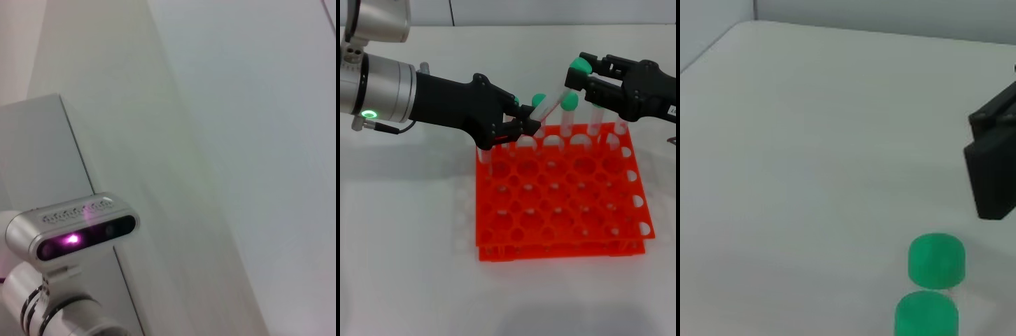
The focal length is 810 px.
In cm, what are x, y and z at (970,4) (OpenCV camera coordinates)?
(11.6, -15.6, 76.7)

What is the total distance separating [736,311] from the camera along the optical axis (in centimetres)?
43.8

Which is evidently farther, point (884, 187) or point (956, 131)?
point (956, 131)

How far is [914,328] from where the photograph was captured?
258 mm

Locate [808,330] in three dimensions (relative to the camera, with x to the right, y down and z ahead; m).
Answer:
(-0.020, 0.084, 0.425)

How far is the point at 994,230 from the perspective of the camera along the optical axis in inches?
19.80

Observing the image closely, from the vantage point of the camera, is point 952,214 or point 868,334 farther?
point 952,214

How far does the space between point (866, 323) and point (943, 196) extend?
0.133 meters

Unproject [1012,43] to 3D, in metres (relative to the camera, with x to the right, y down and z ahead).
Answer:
(0.159, -0.121, 0.777)

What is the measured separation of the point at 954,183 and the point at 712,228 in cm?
16.4

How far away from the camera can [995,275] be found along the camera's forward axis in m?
0.465

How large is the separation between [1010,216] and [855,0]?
35.0cm

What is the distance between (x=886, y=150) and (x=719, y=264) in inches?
6.60

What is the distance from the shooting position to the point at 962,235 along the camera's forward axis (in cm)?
49.8

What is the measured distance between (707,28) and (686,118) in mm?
132

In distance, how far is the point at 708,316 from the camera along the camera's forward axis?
43.3 centimetres

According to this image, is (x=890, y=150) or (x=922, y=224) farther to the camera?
(x=890, y=150)

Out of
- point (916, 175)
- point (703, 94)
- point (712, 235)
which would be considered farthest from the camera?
point (703, 94)

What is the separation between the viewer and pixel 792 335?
422 mm

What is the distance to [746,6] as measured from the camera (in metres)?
0.801

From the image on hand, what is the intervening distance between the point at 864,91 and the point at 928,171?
13.5cm

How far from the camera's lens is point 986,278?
1.519 ft

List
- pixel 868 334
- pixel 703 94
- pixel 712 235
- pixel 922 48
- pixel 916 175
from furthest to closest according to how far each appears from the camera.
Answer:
pixel 922 48
pixel 703 94
pixel 916 175
pixel 712 235
pixel 868 334
